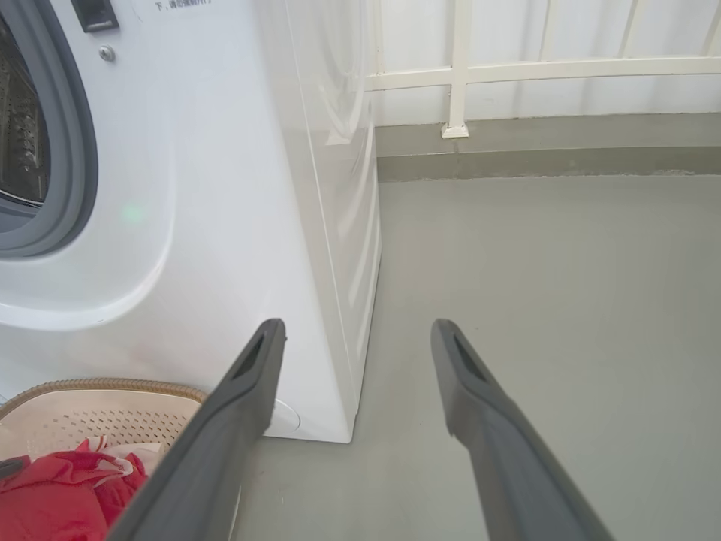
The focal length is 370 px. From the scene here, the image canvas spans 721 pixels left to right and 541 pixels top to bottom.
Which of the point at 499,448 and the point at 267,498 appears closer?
the point at 499,448

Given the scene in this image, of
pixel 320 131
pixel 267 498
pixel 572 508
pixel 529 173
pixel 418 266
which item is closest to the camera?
pixel 572 508

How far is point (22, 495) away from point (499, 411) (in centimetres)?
38.5

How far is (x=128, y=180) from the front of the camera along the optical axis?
0.26m

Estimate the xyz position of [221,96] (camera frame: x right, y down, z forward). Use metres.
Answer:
(-0.073, -0.091, 0.197)

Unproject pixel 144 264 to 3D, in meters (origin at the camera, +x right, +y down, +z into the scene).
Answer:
(-0.177, -0.005, 0.296)

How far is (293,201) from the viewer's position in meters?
0.23

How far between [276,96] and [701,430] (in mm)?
558

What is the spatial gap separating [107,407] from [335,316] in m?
0.30

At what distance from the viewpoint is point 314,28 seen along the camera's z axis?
0.870 ft

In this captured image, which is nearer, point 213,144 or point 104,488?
point 213,144

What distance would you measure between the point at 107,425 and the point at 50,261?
215mm

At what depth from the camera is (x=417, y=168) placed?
993 millimetres

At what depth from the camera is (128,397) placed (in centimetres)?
38.4

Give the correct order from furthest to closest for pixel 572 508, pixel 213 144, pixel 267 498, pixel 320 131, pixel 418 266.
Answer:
pixel 418 266, pixel 267 498, pixel 320 131, pixel 213 144, pixel 572 508

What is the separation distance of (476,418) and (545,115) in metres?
1.23

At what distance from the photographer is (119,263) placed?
0.30 m

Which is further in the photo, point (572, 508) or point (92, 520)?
point (92, 520)

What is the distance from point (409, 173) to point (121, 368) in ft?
2.67

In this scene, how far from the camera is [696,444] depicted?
1.313ft

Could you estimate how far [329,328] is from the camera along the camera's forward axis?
1.029ft

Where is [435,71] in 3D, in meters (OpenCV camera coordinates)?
(0.181, -0.489, 0.957)

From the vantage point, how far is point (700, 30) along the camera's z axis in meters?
0.89
